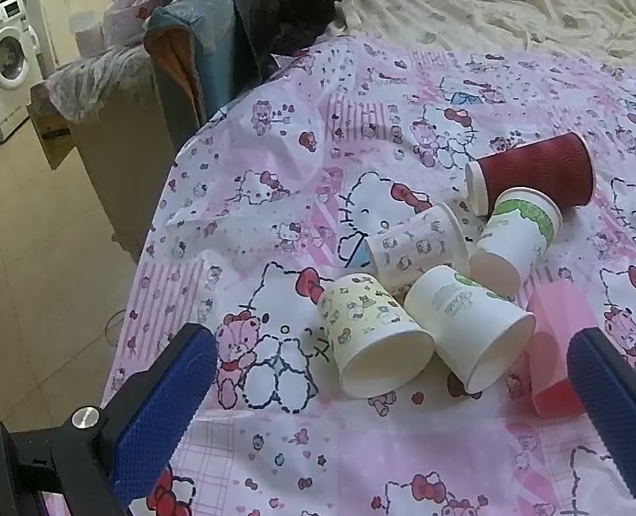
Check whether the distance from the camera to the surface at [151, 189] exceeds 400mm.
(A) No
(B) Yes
B
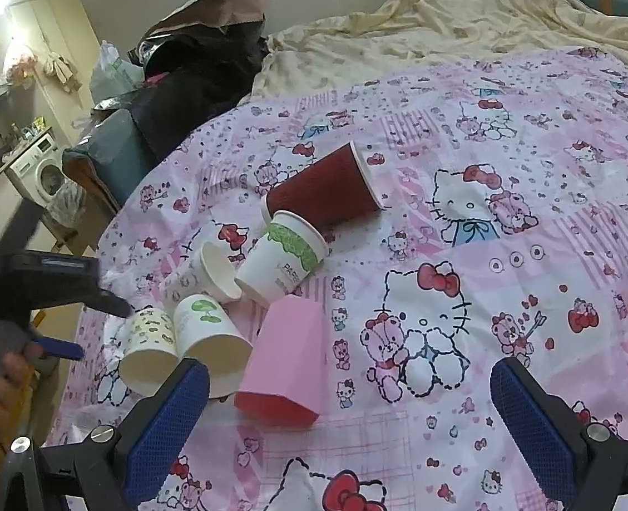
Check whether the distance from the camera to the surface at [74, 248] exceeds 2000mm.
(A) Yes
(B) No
B
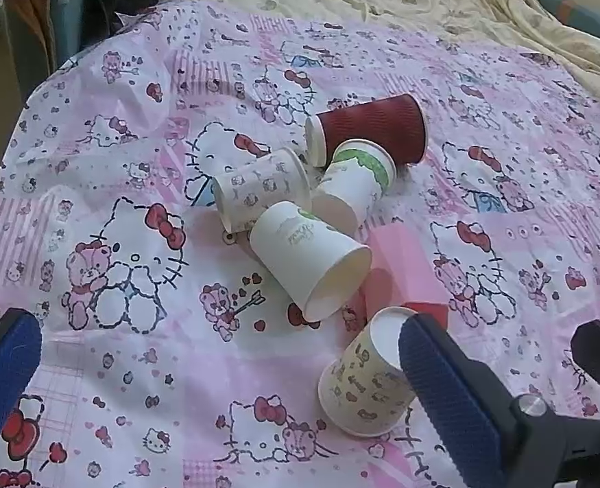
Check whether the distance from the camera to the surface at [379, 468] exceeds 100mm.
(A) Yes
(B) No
A
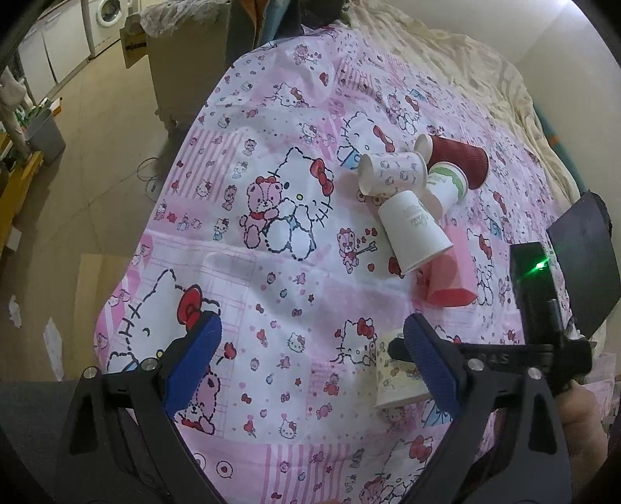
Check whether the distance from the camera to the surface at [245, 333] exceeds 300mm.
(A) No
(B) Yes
A
